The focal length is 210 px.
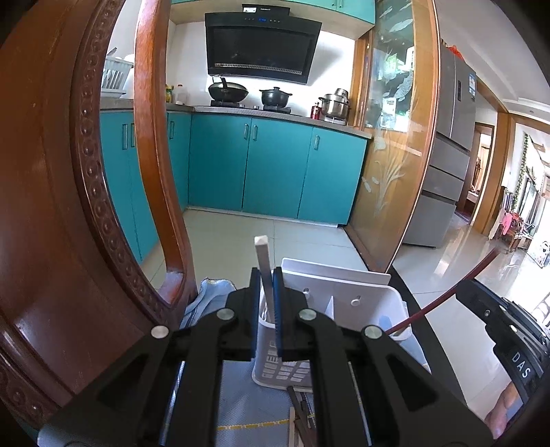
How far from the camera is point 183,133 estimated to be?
1173mm

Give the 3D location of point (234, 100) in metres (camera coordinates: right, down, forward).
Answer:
(-0.237, -0.900, 1.375)

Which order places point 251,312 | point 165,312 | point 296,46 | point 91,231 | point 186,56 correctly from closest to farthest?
point 251,312 < point 91,231 < point 165,312 < point 296,46 < point 186,56

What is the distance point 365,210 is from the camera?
1.354 meters

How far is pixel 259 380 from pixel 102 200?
0.263 m

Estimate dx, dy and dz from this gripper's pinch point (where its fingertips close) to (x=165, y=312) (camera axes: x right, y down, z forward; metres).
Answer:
(-0.108, 0.063, 0.064)

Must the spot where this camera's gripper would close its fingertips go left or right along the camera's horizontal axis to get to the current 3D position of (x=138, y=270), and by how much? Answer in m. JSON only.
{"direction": "left", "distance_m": 0.111}

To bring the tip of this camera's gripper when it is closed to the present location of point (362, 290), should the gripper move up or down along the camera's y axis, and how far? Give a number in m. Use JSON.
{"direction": "down", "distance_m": 0.038}

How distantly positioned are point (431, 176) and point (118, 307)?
1826 millimetres

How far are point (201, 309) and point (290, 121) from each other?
1.284m

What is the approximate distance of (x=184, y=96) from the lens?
1.549m

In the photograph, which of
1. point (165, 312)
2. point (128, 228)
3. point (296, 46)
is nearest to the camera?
point (165, 312)

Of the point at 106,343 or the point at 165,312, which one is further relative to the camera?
the point at 165,312

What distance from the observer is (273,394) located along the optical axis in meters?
0.206

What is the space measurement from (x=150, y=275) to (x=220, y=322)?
0.978m

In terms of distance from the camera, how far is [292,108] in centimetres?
164.7

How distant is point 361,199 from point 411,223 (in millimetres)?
509

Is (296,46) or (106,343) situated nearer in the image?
(106,343)

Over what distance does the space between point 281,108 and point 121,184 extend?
1254mm

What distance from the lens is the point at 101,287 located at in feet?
0.367

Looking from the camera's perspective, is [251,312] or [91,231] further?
[91,231]

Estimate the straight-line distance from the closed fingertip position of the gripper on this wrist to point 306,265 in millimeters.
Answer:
90

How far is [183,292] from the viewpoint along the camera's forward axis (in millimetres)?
253

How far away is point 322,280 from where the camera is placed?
0.676ft

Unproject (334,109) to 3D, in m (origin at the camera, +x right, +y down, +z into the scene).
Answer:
(0.568, -0.943, 1.521)

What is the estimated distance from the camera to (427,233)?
1.447 metres

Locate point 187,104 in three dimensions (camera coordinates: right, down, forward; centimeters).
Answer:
(-69.6, -104.0, 157.3)
